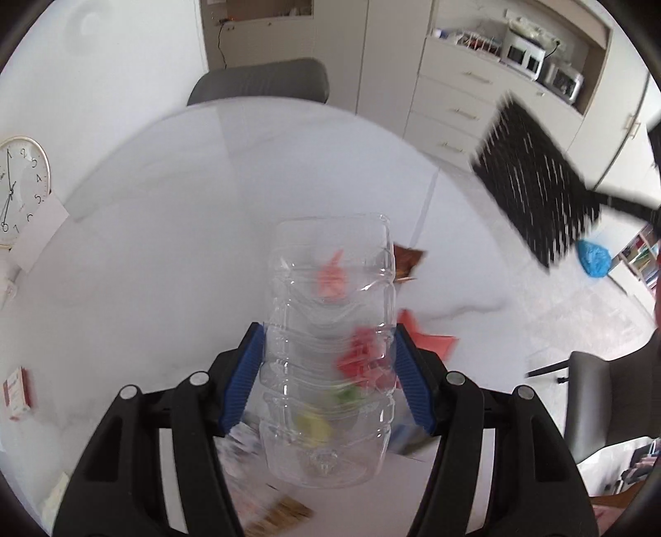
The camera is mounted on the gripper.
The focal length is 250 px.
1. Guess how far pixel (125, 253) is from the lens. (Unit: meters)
0.318 meters, roughly.
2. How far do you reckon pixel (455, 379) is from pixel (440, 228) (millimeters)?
approx 339 millimeters
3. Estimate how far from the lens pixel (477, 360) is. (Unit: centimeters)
26.1 centimeters.
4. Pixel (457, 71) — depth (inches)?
It's about 42.7 inches away.
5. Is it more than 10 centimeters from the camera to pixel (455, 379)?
nope
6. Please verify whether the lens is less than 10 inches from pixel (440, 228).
nope
